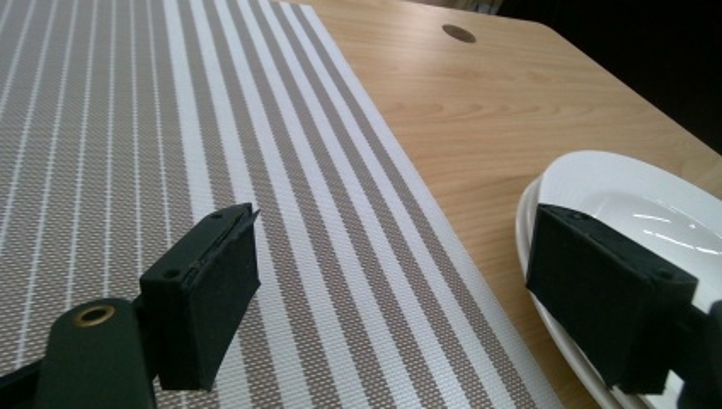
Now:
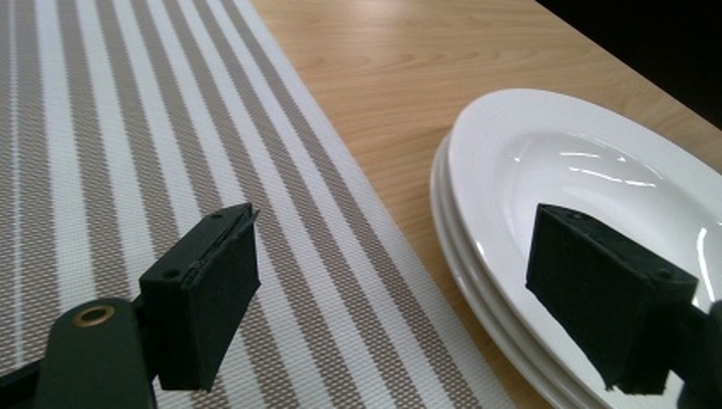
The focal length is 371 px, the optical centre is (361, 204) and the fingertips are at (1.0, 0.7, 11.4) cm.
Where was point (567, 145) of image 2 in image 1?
[641, 208]
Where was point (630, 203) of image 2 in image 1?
[701, 269]
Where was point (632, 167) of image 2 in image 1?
[703, 235]
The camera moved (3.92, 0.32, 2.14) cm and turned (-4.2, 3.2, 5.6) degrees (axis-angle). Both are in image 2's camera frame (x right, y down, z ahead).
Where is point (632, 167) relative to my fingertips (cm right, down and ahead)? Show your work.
In image 1: (703, 235)
Lens distortion: small
With the camera's turn undone = (703, 235) rotated by (4.2, -3.2, -5.6) degrees = (666, 176)
Parallax in x = 666 − 632 = 34 px
Pixels from centre = 666 − 361 = 305 px
Depth = (focal length × move right − pixels from centre × move ahead) ÷ parallax = (371 × 3.92 − 305 × 2.14) ÷ 34 = (1454.32 − 652.7) ÷ 34 = 801.62 ÷ 34 = 23.6 cm
Right of the camera ≈ 17.4 cm
Down from the camera ≈ -2.4 cm
Offset = (right, down, depth) − fingertips = (17.4, -2.4, 23.6) − (1.0, 0.7, 11.4) = (16.4, -3.1, 12.2) cm
If I closed now, would that point be between the fingertips? no
